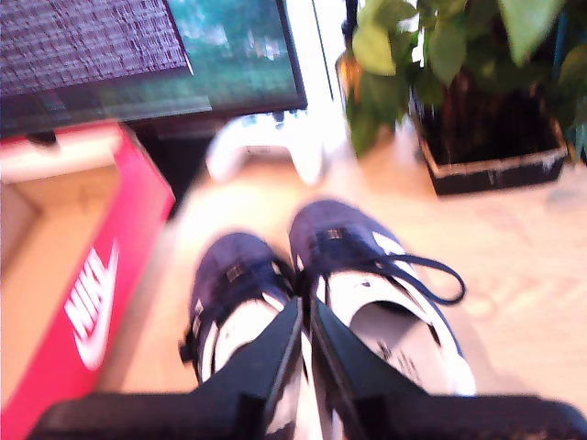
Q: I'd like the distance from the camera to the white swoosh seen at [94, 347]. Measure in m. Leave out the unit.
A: 0.348
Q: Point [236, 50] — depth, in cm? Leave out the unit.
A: 38.1
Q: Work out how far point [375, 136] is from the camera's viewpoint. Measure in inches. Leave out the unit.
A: 19.6
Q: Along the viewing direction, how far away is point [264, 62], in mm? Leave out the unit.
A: 385
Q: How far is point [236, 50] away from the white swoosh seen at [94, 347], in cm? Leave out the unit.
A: 28.6
